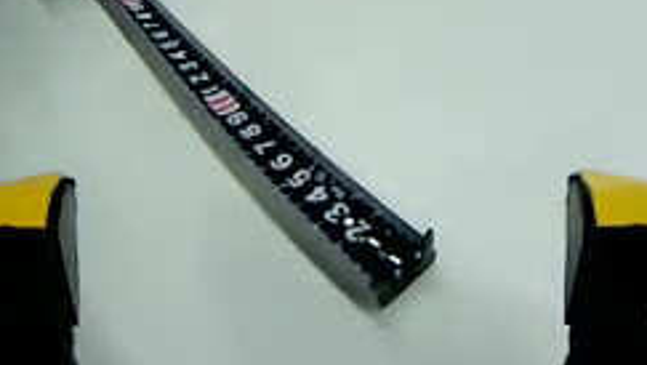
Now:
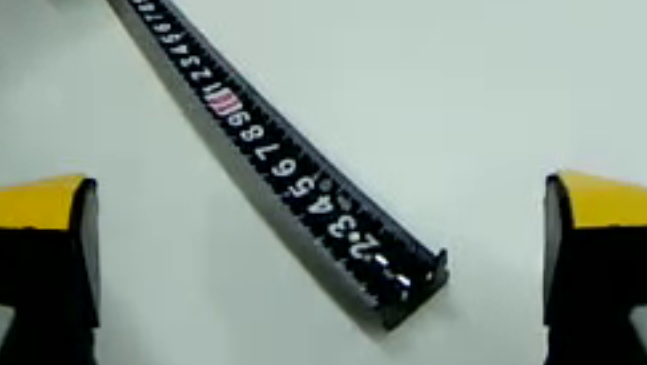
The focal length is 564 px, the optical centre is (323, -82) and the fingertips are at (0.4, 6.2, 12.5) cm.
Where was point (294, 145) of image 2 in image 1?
[290, 141]
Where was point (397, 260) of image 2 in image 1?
[388, 242]
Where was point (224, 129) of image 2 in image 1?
[224, 128]
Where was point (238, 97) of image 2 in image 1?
[235, 98]
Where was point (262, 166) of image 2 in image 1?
[261, 161]
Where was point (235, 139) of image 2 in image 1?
[235, 137]
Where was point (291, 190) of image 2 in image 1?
[289, 182]
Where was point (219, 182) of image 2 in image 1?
[220, 177]
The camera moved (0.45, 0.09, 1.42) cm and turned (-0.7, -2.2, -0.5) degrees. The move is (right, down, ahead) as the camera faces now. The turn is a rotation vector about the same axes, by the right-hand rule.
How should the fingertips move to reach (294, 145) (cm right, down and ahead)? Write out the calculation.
Match in image 1: (290, 141)
Lens distortion: large, but it mostly cancels out here
Without the rotation = (290, 141) rotated by (0.7, 2.2, 0.5) degrees = (310, 133)
Disparity in x = 310 - 294 = 16 px
Pixels from centre = 310 - 323 = -13 px
Depth = (focal length * move right - pixels from centre * move ahead) / disparity = (564 * 0.45 - (-13) * 1.42) / 16 = (253.8 - (-18.46)) / 16 = 272.26 / 16 = 17.0 cm
Right of the camera: about -0.9 cm
Down from the camera: about 7.3 cm
Offset = (right, down, depth) - fingertips = (-0.9, 7.3, 17.0) - (0.4, 6.2, 12.5) = (-1.3, 1.1, 4.5) cm
Between the fingers? no
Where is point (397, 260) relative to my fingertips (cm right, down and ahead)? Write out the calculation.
Match in image 1: (388, 242)
Lens distortion: too large to triangulate
Depth by eye: about 13.5 cm
Right of the camera: about 2.1 cm
Down from the camera: about 9.5 cm
Offset = (right, down, depth) - fingertips = (2.1, 9.5, 13.5) - (0.4, 6.2, 12.5) = (1.7, 3.3, 1.0) cm
Between the fingers? no
